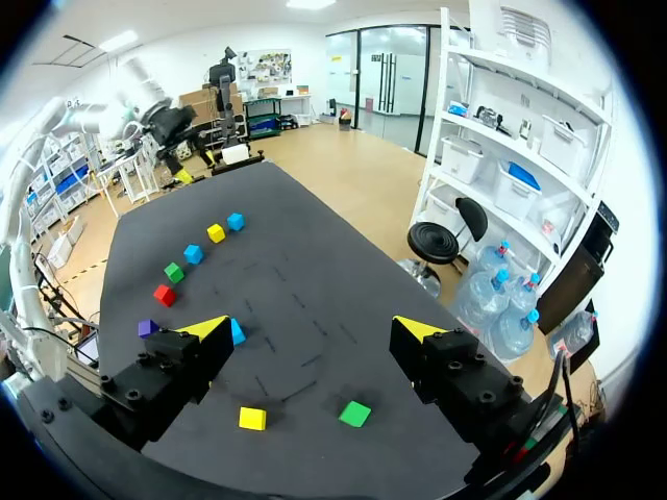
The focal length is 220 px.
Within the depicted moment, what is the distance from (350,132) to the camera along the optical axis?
3712 mm

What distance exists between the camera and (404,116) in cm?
290.5

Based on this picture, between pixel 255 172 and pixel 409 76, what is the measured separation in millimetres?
3205

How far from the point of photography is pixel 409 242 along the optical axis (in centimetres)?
108.2

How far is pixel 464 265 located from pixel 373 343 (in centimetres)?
139.5

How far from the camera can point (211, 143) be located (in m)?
2.971

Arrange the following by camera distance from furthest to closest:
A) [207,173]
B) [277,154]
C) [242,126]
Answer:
[242,126], [277,154], [207,173]

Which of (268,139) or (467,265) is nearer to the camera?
(467,265)

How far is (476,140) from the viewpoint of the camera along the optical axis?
1209mm

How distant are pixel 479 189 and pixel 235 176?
137.8 centimetres

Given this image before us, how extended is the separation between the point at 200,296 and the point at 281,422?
27.9 cm

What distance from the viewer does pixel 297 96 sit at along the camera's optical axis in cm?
364.1

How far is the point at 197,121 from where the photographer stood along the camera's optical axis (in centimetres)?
279.2

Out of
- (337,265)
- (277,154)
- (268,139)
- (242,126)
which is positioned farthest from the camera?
(268,139)

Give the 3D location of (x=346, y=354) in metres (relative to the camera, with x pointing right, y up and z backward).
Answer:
(0.042, -0.175, -0.310)

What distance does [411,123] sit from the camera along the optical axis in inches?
113.65

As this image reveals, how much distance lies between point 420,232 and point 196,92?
3.686 metres

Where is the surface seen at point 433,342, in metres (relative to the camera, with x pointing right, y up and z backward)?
(0.043, -0.038, -0.069)

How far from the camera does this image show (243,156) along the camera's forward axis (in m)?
2.378

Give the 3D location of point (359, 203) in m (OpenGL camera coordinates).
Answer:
(0.365, 0.360, -1.985)

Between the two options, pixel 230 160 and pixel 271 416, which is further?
pixel 230 160

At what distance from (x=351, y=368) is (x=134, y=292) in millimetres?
489
